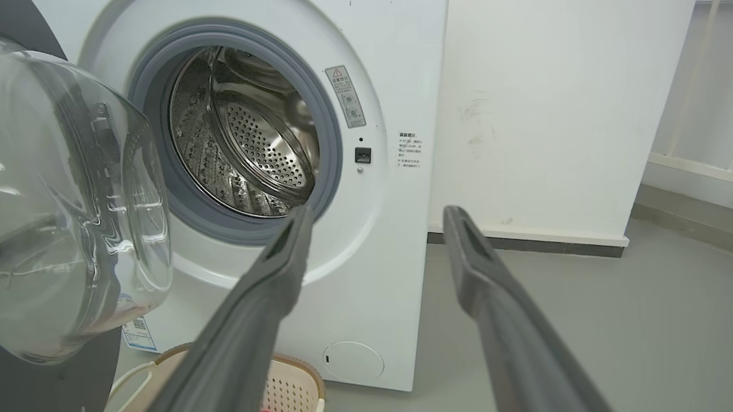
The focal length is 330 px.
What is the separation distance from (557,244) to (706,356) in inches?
18.07

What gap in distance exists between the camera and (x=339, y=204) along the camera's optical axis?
51.1 centimetres

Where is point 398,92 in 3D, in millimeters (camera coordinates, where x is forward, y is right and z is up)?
(411, 38, 142)

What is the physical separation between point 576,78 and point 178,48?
0.976 meters

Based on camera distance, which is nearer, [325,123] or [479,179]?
[325,123]

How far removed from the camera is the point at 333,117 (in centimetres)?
45.6

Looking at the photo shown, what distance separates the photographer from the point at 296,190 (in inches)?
36.36

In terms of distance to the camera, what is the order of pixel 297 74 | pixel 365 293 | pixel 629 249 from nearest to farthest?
pixel 297 74
pixel 365 293
pixel 629 249

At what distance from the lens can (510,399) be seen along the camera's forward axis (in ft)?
0.209

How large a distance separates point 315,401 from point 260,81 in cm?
70.4

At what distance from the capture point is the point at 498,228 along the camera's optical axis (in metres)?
1.122

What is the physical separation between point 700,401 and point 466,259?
0.933 m

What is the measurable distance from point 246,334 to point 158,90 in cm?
57.3

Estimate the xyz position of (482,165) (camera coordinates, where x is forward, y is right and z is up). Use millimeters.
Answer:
(1049, 364, 128)

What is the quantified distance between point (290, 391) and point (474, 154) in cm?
81.5

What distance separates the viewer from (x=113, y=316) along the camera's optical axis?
29.6 cm

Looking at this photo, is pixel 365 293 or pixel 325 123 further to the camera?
pixel 365 293

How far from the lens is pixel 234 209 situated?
62.9 cm

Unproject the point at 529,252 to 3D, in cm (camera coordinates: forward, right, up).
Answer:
(113.3, 55.7, -15.8)

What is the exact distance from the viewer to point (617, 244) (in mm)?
1074

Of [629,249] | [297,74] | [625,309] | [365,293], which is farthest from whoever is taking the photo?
[629,249]

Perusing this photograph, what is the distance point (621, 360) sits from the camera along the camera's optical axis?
2.406 ft

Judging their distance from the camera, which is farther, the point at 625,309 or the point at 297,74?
the point at 625,309
